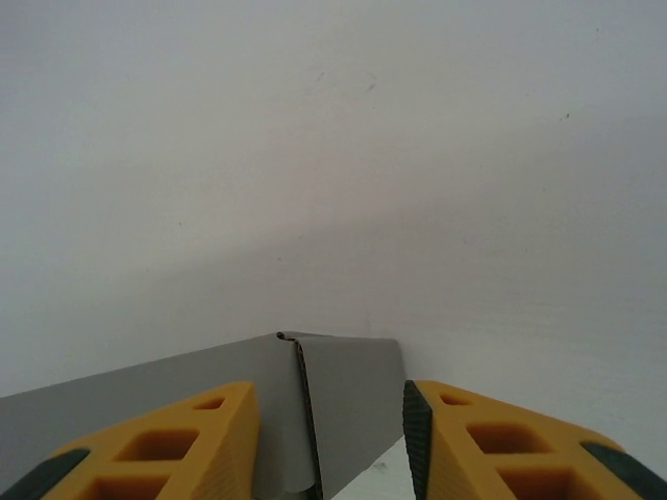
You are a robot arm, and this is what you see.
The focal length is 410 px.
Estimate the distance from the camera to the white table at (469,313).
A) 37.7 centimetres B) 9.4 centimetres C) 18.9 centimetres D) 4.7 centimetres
C

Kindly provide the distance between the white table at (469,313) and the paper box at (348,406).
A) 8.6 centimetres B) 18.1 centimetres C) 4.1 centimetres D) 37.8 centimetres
A

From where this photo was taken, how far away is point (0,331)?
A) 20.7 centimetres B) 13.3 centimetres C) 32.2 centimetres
C

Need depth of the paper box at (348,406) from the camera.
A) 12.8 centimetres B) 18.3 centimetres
A

